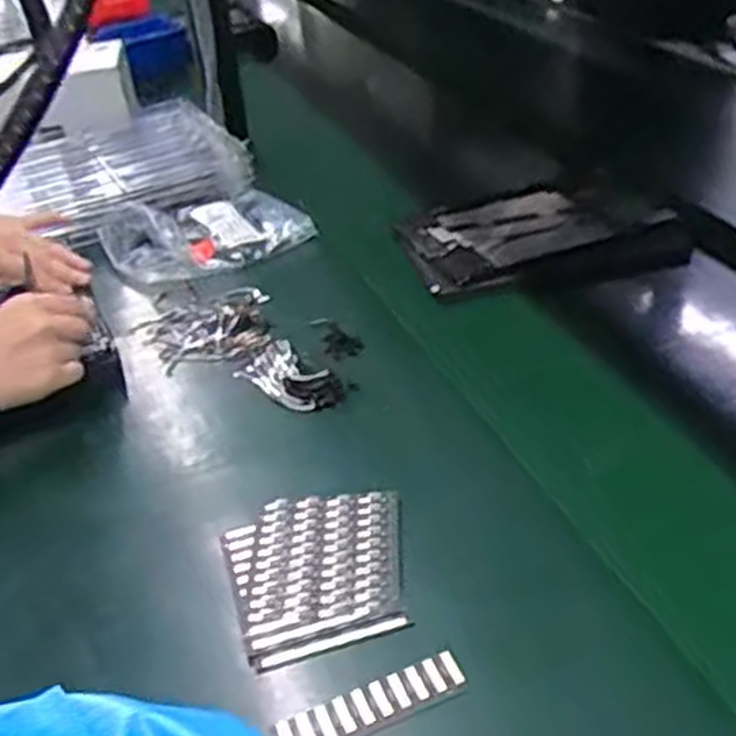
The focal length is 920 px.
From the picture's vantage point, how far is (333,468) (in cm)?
62.2

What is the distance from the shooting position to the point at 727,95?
4.136 ft

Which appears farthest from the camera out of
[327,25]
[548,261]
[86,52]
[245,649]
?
[327,25]

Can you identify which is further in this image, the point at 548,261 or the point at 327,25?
the point at 327,25

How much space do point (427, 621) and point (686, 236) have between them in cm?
49.7

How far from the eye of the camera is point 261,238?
899 millimetres

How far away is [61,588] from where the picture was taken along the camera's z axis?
1.876 ft

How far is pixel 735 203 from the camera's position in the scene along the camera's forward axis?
3.870ft

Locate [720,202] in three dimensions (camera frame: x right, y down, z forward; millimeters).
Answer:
(458, -215, 1200)

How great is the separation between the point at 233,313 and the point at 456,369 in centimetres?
22.0

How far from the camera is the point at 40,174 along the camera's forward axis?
1036mm

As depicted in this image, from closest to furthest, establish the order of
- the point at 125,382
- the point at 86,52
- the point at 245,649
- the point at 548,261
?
the point at 245,649, the point at 125,382, the point at 548,261, the point at 86,52

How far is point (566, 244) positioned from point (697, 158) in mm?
495

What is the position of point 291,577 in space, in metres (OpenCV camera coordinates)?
(-0.045, 0.122, 0.529)

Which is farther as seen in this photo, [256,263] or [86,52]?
[86,52]

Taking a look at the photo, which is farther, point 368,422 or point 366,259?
point 366,259

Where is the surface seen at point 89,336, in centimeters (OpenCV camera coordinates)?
(-21.7, -2.4, 72.0)

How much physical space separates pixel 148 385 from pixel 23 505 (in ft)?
0.474

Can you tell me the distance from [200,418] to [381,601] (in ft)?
0.782

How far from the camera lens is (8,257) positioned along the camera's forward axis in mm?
796

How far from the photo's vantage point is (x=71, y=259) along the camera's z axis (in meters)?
0.822

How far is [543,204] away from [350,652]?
1.849ft

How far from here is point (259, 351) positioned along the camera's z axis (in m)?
0.744
